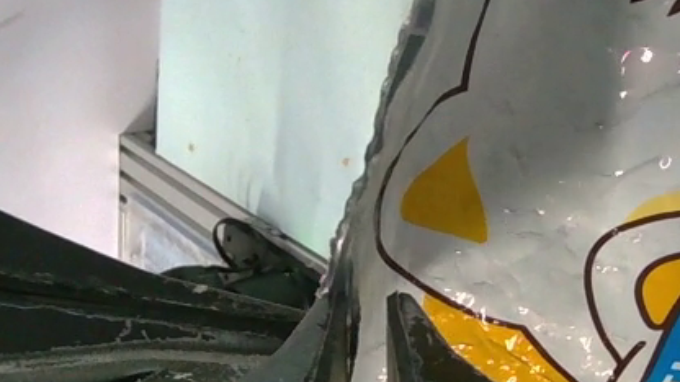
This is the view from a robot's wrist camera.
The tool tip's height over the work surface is 25.9 cm.
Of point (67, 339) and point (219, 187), point (219, 187) is lower.
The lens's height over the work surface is 35.8 cm.
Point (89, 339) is 31.0 cm above the work surface.
